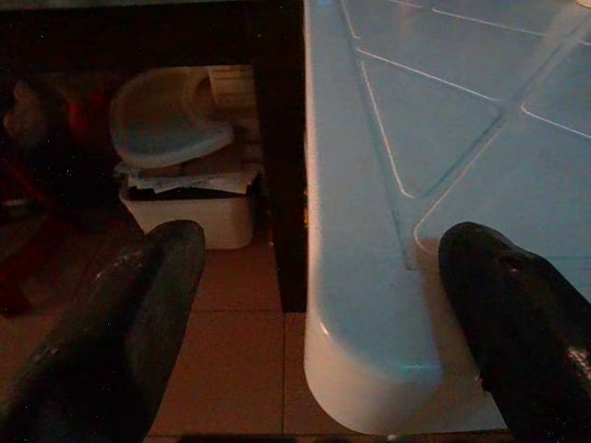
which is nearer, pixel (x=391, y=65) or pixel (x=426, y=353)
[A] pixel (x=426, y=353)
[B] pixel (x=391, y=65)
[A] pixel (x=426, y=353)
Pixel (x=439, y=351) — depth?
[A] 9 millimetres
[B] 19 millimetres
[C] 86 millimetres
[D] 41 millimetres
[C] 86 millimetres
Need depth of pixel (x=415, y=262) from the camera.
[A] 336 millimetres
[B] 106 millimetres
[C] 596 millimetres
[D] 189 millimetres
[B] 106 millimetres
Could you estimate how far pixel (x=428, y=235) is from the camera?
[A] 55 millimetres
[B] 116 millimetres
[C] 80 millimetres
[B] 116 millimetres
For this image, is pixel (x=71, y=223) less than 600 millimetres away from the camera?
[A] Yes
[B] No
[B] No
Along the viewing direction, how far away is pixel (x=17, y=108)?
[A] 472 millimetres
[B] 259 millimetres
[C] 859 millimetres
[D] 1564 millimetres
[C] 859 millimetres
